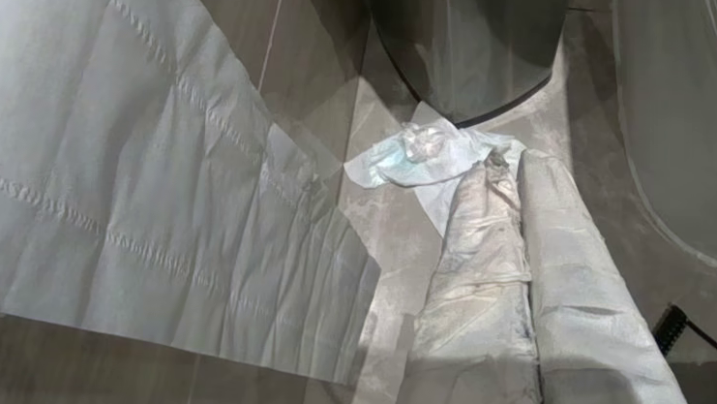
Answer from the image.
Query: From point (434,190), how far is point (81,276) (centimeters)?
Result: 64.7
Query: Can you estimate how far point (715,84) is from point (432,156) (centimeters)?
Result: 37.7
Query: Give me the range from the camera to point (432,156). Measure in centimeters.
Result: 79.4
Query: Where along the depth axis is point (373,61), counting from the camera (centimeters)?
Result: 87.5
